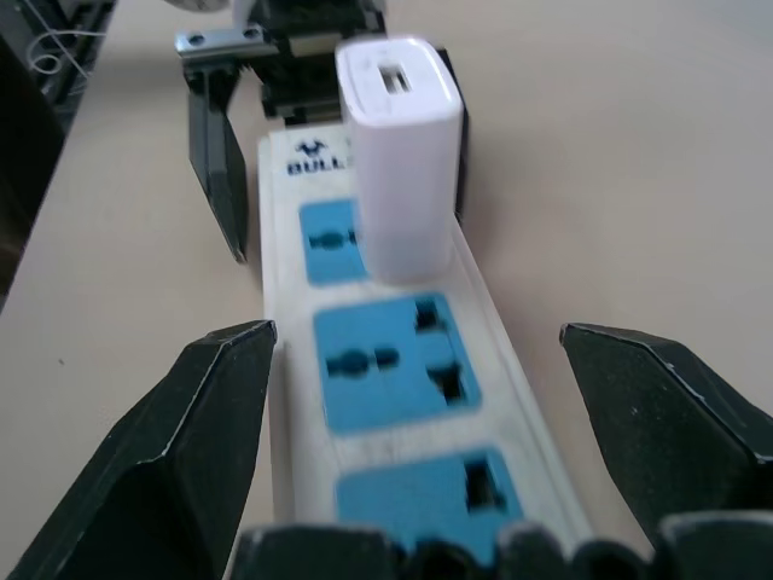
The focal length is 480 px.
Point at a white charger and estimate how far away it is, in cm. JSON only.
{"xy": [401, 99], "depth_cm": 10.5}
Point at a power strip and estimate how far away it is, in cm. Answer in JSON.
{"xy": [408, 431], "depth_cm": 10.0}
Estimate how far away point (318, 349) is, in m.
0.112
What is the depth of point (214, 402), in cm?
6.8
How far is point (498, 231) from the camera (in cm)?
18.5
